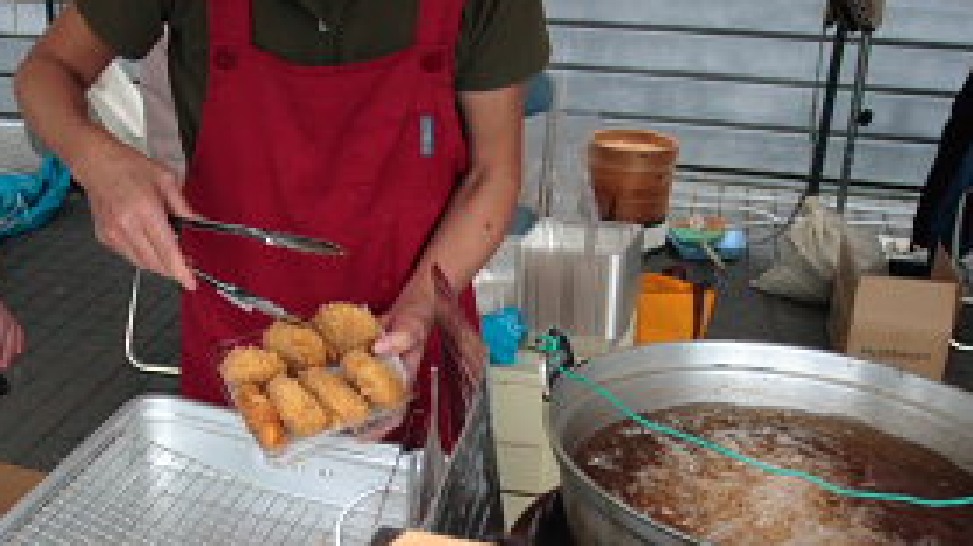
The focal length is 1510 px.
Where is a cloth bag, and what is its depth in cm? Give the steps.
Pixel: (813, 253)
Opposite edges: (768, 292), (848, 225)
Apparent span = √((848 - 768)² + (292 - 225)²) = 104 px
True span ≈ 21.7 cm
Depth = focal length · true span / apparent span = 1510 · 21.7 / 104 = 315.1 cm
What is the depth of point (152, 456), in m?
1.306
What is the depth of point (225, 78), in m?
1.478
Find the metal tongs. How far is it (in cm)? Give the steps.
Pixel: (264, 236)
Opposite edges: (169, 218), (344, 253)
Apparent span = √((344 - 169)² + (253 - 218)²) = 178 px
True span ≈ 15.9 cm
Depth = focal length · true span / apparent span = 1510 · 15.9 / 178 = 134.9 cm
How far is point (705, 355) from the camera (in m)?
1.164
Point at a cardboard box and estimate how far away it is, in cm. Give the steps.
Pixel: (897, 316)
Opposite edges: (831, 309), (957, 320)
Apparent span = √((957 - 831)² + (320 - 309)²) = 126 px
True span ≈ 22.0 cm
Depth = focal length · true span / apparent span = 1510 · 22.0 / 126 = 263.7 cm
